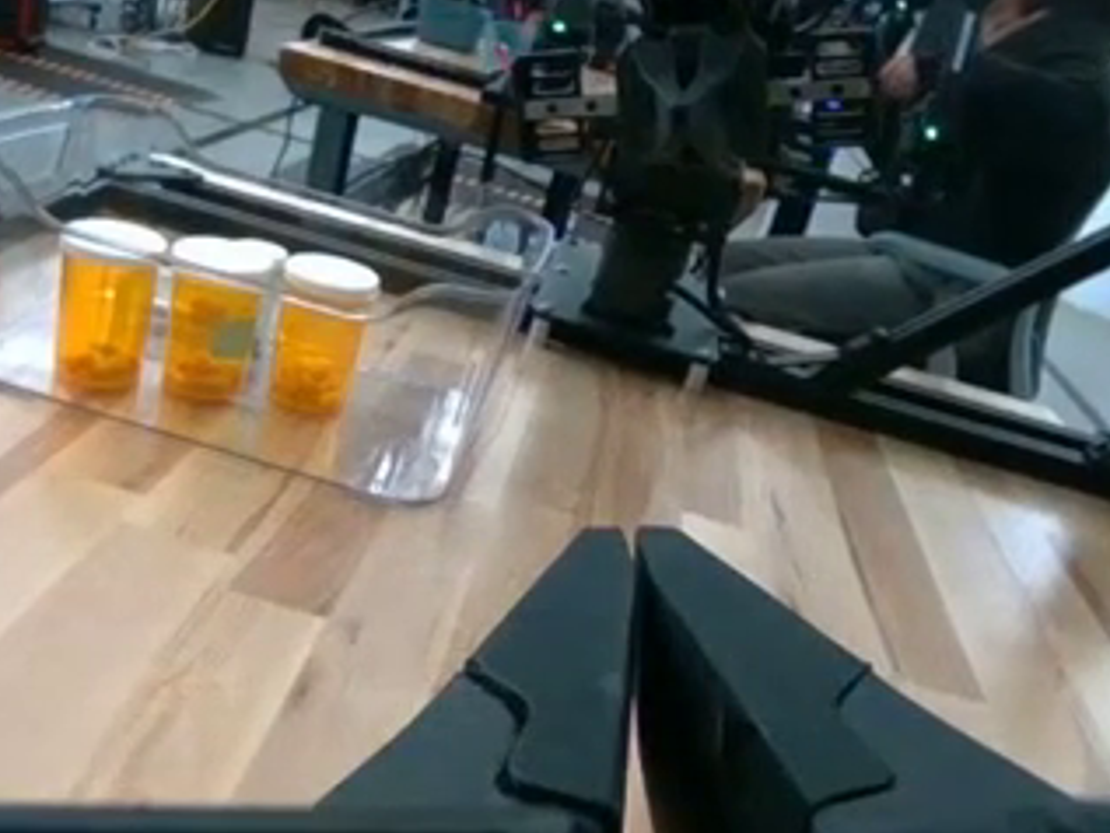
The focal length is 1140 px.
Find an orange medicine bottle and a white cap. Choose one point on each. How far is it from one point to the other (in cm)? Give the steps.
Orange medicine bottle: at (110, 250), depth: about 49.6 cm
White cap: at (330, 278), depth: about 53.7 cm
Difference across the image: about 9.0 cm
Depth difference = 53.7 - 49.6 = 4.1 cm
Total distance = sqrt(difference across the image^2 + depth difference^2) = sqrt(9.0^2 + 4.1^2) = 9.9 cm
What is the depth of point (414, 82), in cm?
173.6
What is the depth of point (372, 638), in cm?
40.6
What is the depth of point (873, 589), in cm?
54.6
